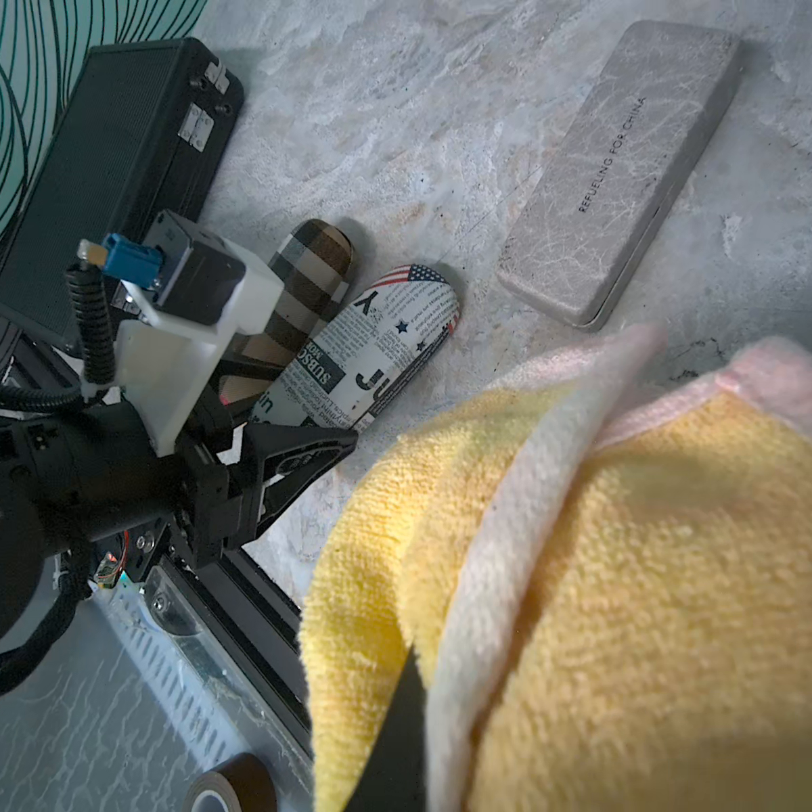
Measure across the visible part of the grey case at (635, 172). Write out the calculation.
True size ~ 7.3 cm
Endpoints: (566, 132), (677, 196)
Apparent size = sqrt((677 - 566)**2 + (196 - 132)**2) = 128 px
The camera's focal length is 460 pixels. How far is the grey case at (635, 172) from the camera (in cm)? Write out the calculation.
Distance from the camera = focal length * true size / apparent size = 460 * 7.3 / 128 = 26.2 cm
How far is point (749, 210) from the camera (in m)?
0.252
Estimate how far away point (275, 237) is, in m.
0.422
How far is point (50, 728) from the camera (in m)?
0.415
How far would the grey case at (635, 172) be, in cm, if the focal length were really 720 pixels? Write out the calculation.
Distance from the camera = focal length * true size / apparent size = 720 * 7.3 / 128 = 41.1 cm
